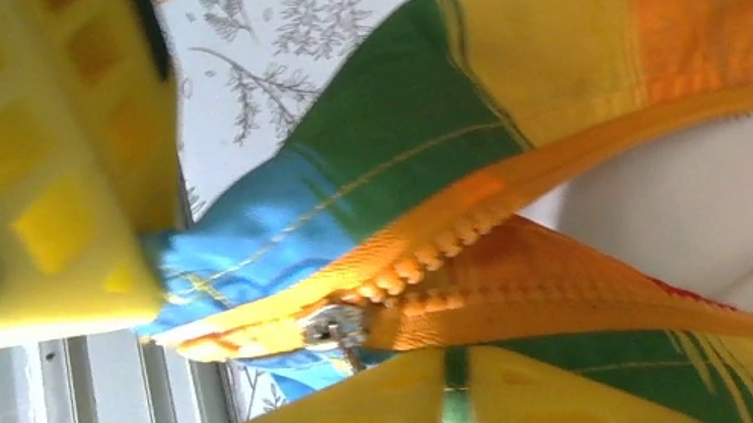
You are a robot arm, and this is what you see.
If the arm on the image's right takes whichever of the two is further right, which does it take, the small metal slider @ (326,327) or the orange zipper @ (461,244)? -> The orange zipper
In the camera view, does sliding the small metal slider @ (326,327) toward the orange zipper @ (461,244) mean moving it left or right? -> Right
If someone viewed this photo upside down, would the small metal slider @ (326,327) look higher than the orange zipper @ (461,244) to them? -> Yes
